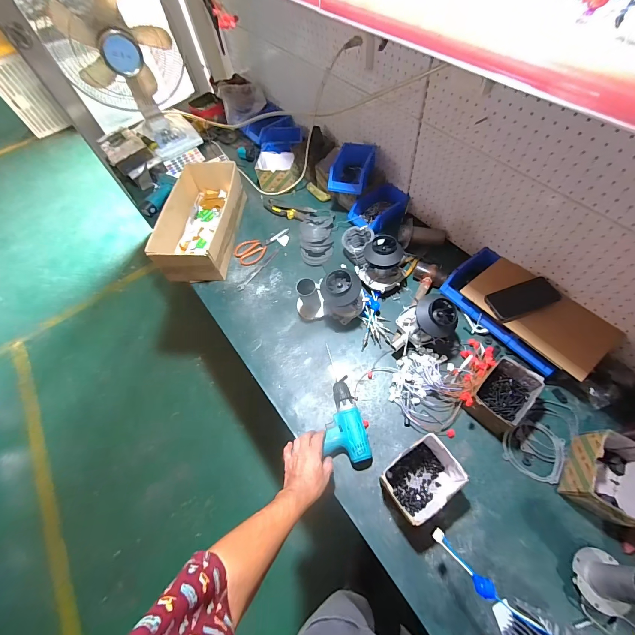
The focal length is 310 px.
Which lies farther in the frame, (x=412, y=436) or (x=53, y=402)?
(x=53, y=402)

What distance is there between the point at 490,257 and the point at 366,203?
47.1 centimetres

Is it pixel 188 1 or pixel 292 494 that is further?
pixel 188 1

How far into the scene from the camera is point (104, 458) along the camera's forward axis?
4.901ft

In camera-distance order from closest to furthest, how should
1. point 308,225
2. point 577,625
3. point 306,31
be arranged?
1. point 577,625
2. point 308,225
3. point 306,31

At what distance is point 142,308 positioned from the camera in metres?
1.895

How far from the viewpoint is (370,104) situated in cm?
92.6

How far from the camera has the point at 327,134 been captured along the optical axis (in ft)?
3.893

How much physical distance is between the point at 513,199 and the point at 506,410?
1.661 feet

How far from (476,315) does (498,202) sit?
29.6 cm

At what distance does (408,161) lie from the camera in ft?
3.120

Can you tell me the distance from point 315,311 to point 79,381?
153.5 centimetres

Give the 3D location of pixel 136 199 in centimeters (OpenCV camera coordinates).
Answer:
(-76.6, -50.8, 136.6)

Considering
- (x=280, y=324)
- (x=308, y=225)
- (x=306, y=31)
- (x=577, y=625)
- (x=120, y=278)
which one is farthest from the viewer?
(x=120, y=278)

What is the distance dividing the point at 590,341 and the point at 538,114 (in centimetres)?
51.8

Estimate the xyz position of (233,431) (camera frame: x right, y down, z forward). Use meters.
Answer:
(-0.394, 0.540, 1.511)

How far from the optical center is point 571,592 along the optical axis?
56.9 centimetres

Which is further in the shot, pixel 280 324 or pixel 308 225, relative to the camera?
pixel 308 225

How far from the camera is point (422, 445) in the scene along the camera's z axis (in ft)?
2.360

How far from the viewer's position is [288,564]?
3.721 ft

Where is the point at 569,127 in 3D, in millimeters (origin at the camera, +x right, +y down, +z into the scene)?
(479, -360, 569)

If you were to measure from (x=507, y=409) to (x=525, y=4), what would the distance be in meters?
0.708

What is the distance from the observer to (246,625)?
1.019 meters
